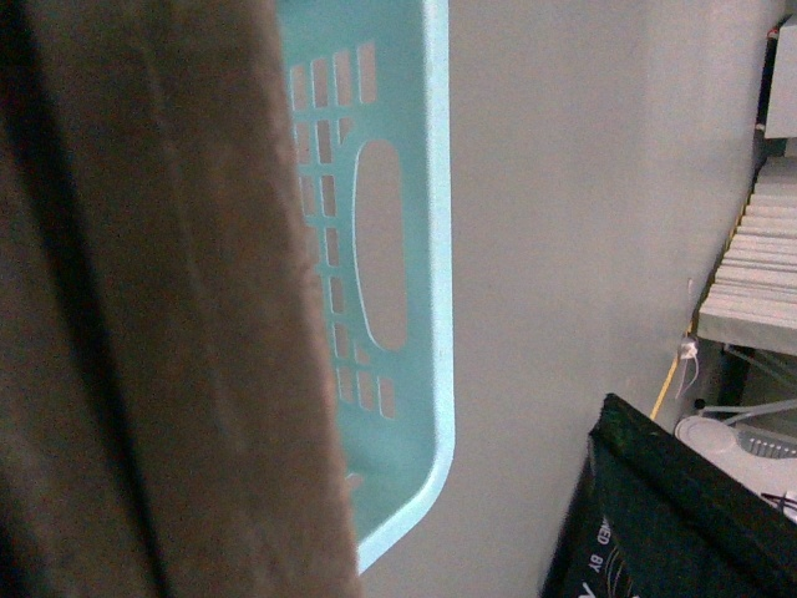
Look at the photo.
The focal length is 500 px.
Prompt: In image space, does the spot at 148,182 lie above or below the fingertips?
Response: Above

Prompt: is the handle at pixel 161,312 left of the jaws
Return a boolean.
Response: True

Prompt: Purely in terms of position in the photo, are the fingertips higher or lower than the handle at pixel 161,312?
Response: Lower

